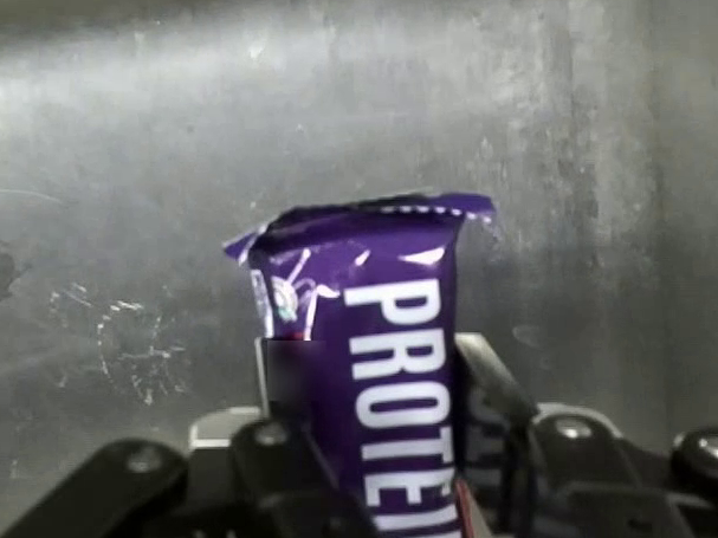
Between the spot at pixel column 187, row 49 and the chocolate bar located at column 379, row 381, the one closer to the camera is the chocolate bar located at column 379, row 381.
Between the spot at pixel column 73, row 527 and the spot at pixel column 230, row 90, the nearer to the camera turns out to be the spot at pixel column 73, row 527.
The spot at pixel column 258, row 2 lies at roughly 11.4 inches from the camera.
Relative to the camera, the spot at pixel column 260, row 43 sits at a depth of 11.5 inches.
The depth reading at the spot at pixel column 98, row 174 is 11.8 inches.
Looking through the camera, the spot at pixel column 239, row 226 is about 12.1 inches away.
